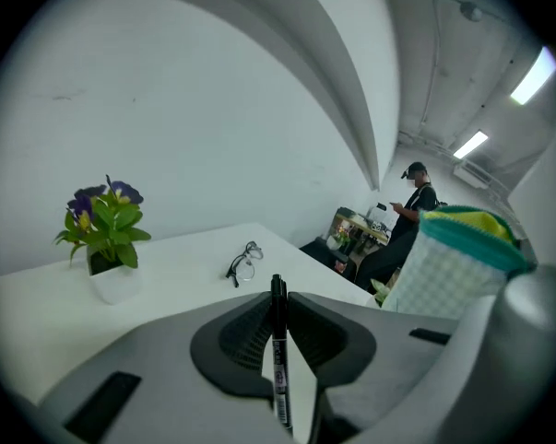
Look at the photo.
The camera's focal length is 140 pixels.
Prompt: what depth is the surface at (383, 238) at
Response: approximately 119.0 cm

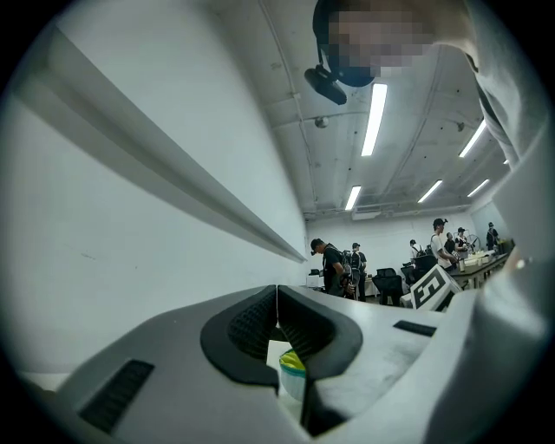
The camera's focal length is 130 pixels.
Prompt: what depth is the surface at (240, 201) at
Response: approximately 78.1 cm

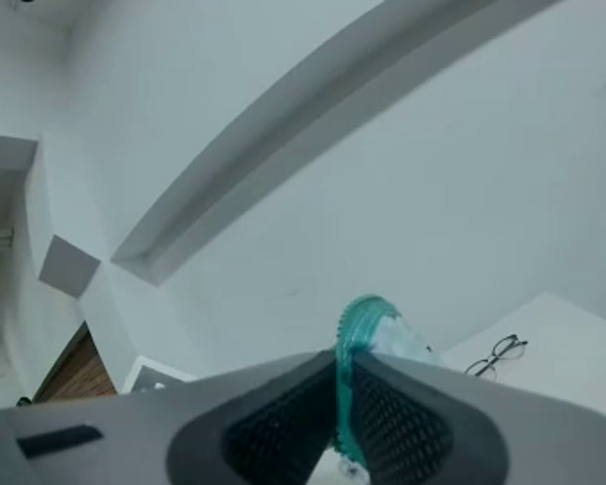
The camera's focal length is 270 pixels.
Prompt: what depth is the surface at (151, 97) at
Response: approximately 78.4 cm

